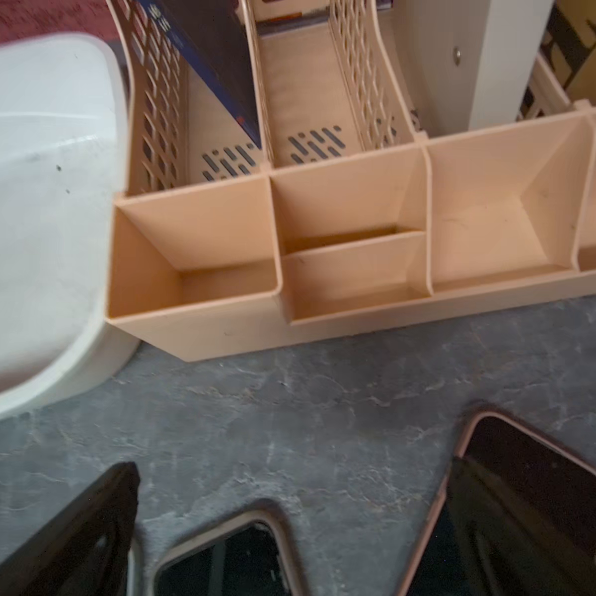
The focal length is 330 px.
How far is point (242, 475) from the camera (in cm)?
21.2
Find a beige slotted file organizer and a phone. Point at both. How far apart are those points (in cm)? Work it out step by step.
Beige slotted file organizer: pixel (405, 237), depth: about 18.5 cm
Phone: pixel (236, 559), depth: about 19.1 cm
Gap in the image plane: about 19.5 cm
Depth gap = 19.1 - 18.5 = 0.6 cm
Straight-line distance = sqrt(gap in the image plane^2 + depth gap^2) = sqrt(19.5^2 + 0.6^2) = 19.5 cm
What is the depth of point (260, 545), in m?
0.192
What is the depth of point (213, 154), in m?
0.308
